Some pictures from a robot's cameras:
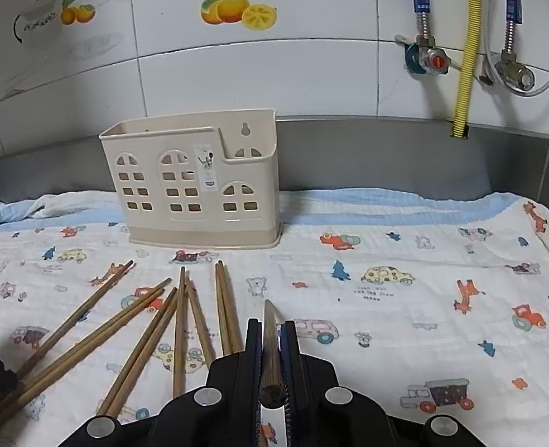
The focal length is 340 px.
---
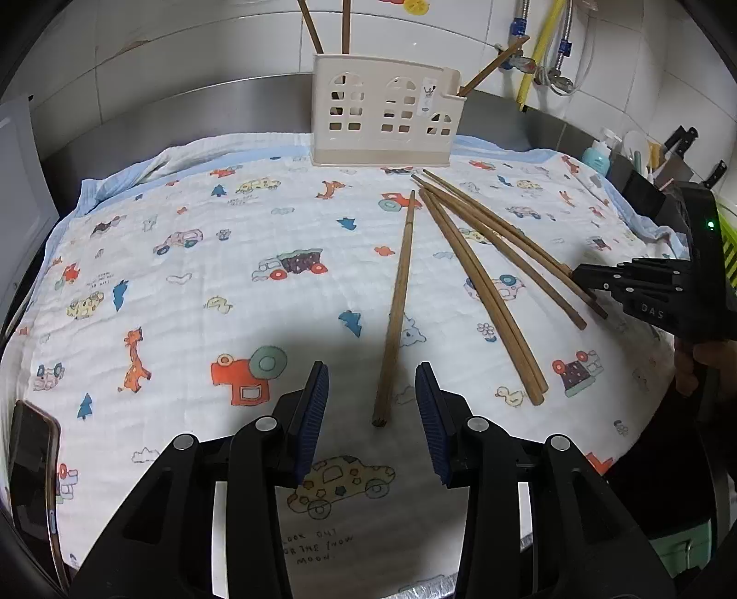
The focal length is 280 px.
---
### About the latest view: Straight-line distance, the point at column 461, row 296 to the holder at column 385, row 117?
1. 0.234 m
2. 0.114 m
1

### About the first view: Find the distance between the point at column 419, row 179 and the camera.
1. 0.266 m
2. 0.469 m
2

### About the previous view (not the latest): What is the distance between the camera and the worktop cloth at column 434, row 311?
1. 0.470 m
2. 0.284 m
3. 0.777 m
2

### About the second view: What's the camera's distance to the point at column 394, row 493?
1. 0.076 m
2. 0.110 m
2

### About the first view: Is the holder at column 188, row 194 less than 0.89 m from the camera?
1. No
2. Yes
2

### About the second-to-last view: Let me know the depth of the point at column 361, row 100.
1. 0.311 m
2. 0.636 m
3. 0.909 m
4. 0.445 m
4

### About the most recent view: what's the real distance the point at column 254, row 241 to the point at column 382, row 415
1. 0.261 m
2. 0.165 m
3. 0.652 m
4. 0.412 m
2

